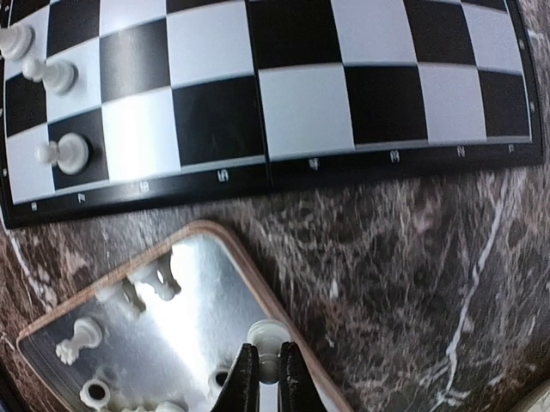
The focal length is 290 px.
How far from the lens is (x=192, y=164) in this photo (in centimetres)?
10.5

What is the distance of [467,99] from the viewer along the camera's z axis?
9.8cm

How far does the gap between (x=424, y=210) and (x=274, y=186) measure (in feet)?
0.238

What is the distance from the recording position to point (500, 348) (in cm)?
13.6

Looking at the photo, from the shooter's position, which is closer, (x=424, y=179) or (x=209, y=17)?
(x=209, y=17)

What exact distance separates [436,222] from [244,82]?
10.5 centimetres

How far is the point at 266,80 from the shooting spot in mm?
100

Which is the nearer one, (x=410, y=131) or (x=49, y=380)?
(x=410, y=131)

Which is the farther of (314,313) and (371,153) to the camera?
(314,313)

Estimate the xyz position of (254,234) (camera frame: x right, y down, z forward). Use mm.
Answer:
(-5, 12, 126)

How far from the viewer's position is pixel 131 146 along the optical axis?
0.343 ft

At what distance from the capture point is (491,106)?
0.098 metres

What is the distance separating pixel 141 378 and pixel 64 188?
0.114 metres

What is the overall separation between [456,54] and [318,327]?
0.458ft

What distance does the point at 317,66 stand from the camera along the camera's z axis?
0.323 feet

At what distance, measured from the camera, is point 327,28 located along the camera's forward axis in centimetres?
9.5

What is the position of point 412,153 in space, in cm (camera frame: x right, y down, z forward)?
(5.6, -2.1, 10.3)

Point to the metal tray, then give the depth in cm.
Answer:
(206, 300), 13.1 cm
